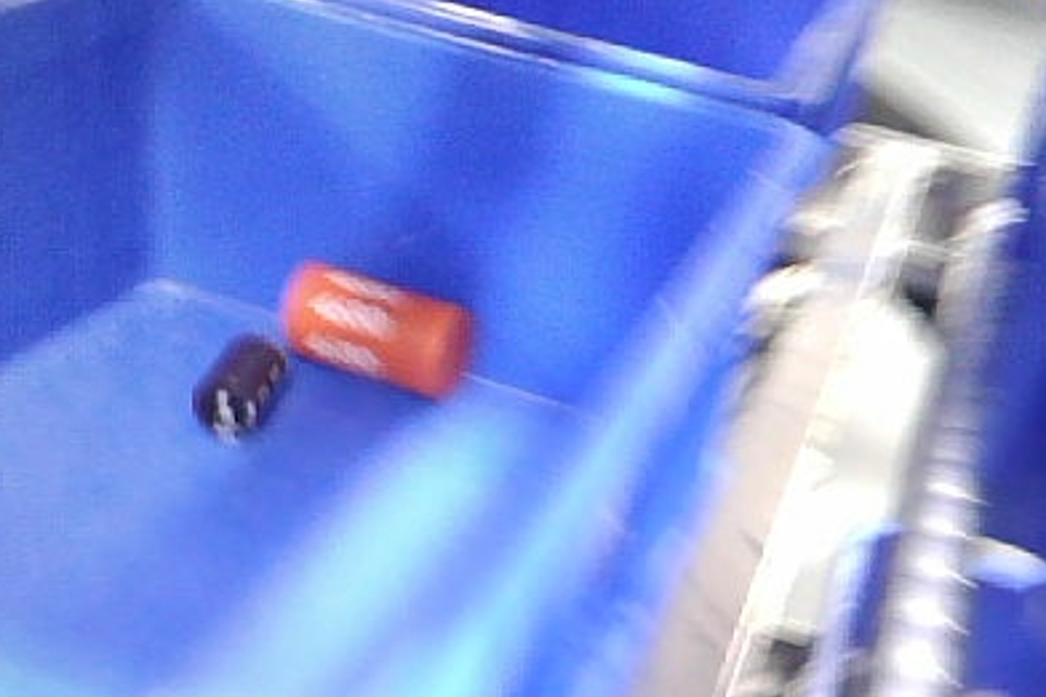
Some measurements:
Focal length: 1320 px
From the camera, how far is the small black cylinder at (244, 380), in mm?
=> 567
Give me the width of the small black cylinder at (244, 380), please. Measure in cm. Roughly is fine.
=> 3
